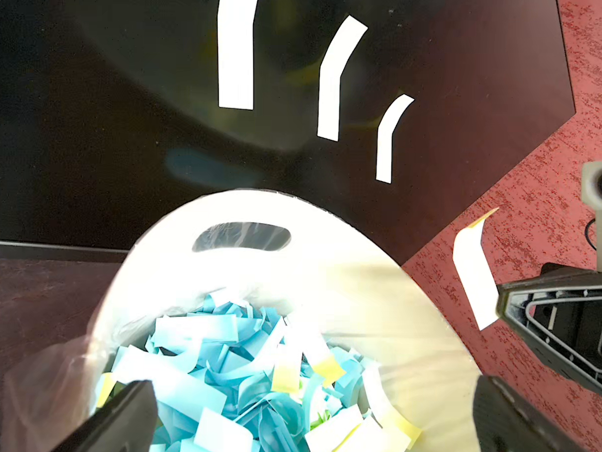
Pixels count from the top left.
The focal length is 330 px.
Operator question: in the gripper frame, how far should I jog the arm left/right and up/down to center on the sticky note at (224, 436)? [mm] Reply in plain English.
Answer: The sideways and vertical offset from the gripper's axis to the sticky note at (224, 436) is 50 mm to the left and 103 mm down.
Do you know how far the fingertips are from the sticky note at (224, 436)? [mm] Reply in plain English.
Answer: The gap from the gripper tips to the sticky note at (224, 436) is around 124 mm.
